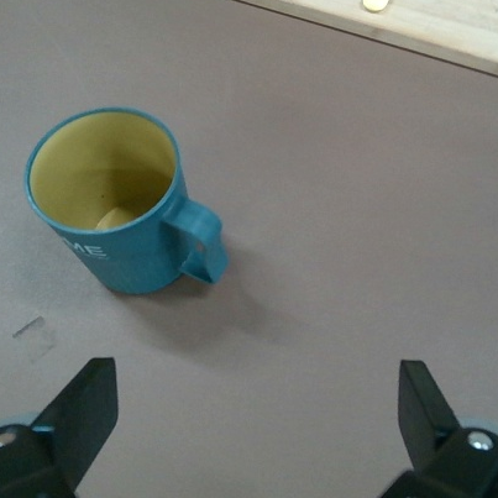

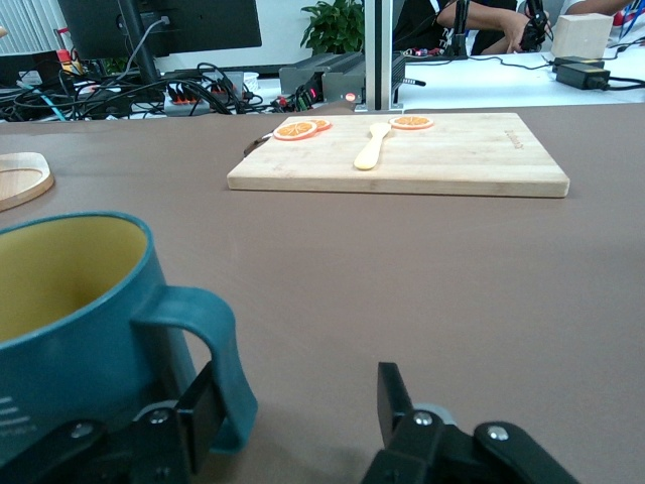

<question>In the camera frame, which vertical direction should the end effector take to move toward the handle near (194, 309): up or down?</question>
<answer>Up.</answer>
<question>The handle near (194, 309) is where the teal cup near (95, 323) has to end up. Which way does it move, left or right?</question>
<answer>Right.</answer>
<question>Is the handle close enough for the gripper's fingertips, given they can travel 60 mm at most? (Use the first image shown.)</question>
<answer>No.</answer>
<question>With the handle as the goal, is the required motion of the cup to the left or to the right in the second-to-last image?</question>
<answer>Right.</answer>
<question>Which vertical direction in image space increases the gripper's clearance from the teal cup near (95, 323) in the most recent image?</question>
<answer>Down.</answer>
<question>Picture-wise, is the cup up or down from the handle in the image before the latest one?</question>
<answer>Up.</answer>
